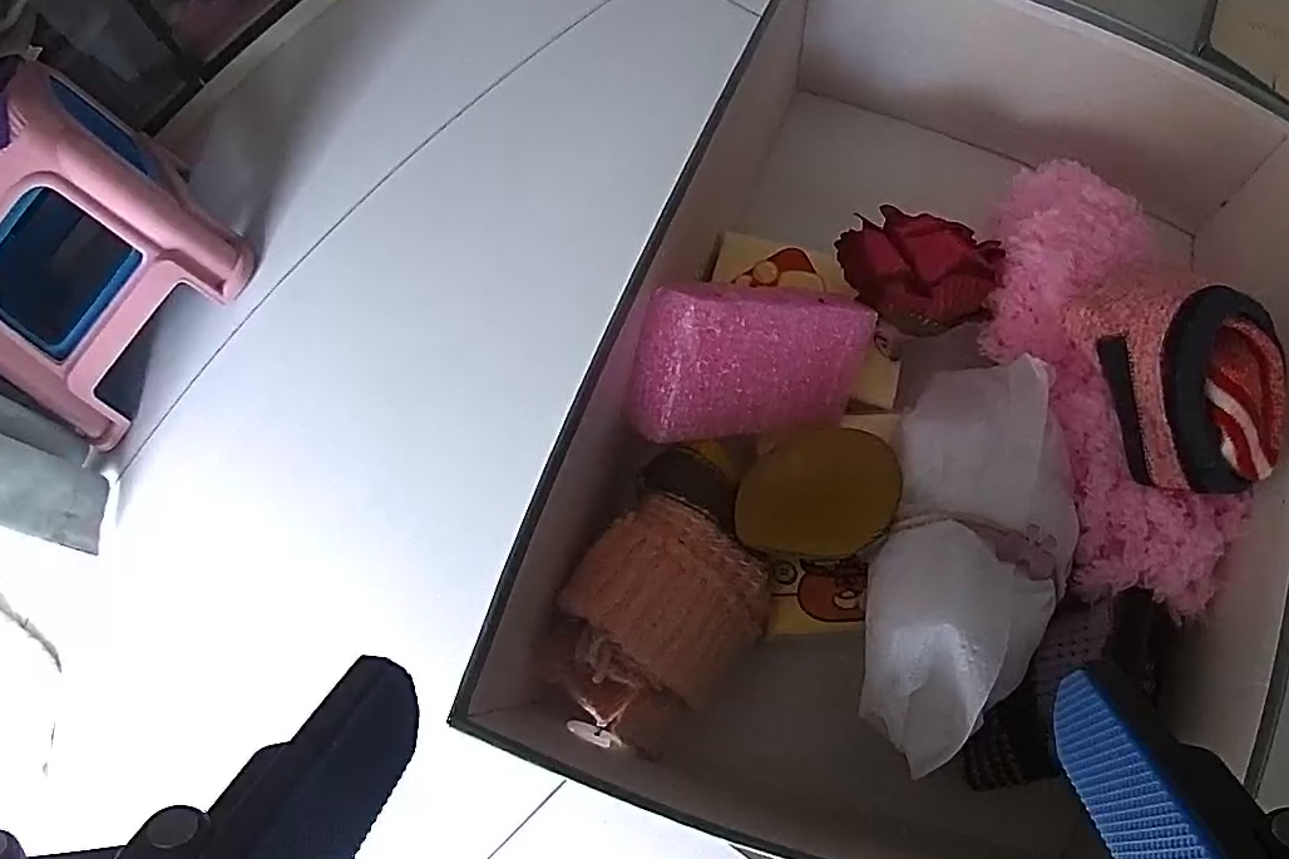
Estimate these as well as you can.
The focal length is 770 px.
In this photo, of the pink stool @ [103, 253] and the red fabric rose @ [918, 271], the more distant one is the pink stool.
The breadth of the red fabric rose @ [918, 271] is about 3.5 centimeters.
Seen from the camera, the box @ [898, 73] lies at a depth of 27.1 centimeters.
